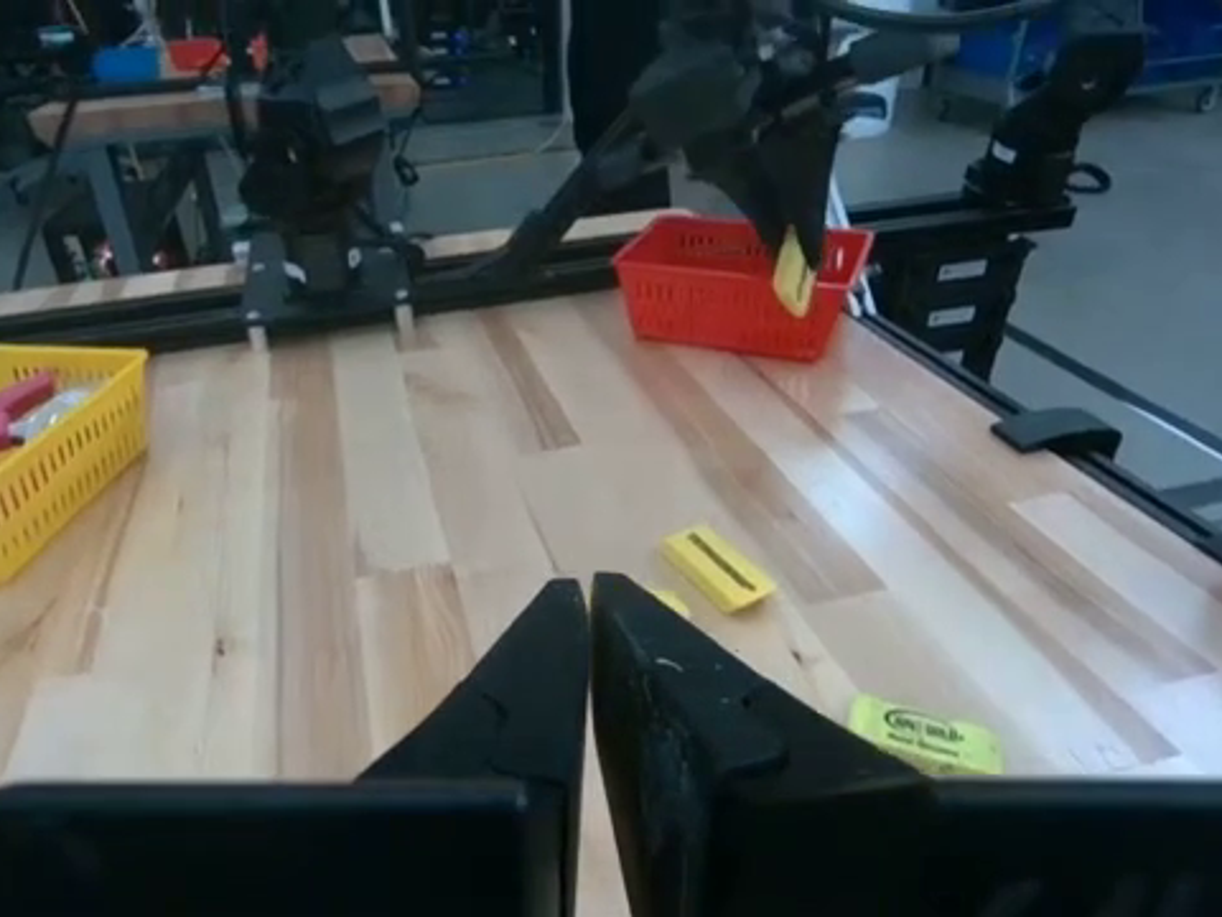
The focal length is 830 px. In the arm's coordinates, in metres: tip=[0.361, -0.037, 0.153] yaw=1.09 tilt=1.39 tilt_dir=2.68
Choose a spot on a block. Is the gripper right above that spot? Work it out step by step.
Block: at (793, 268)
Where the gripper would land: below the image
Gap right in the image ≈ 0.134 m
Gap up in the image ≈ 0.361 m
Image right, in the arm's axes = (cos(yaw), sin(yaw)) = (cos(1.09), sin(1.09)) = (0.462, 0.887)
Image up, in the arm's axes = (-sin(yaw), cos(yaw)) = (-0.887, 0.462)
Move = gap right × image right + gap up × image up = 0.134 × (0.462, 0.887) + 0.361 × (-0.887, 0.462) = (-0.258, 0.286) m
New position = tip + move = (0.361, -0.037) + (-0.258, 0.286) = (0.103, 0.249) m
Length of the move = √((-0.258)² + 0.286²) = 0.385 m
Lined up (within 0.02 m)? 0.385 ≥ 0.02, so no
